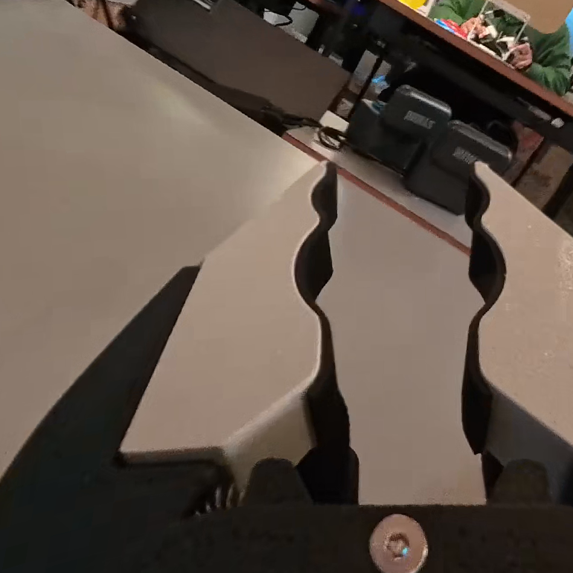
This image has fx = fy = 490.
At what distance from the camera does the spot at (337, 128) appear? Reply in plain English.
Looks like 53.7cm.
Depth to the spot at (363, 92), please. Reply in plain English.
Depth: 258.5cm.
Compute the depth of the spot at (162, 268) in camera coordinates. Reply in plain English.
About 24.6cm.
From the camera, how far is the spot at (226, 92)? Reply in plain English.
Maybe 51.1cm.
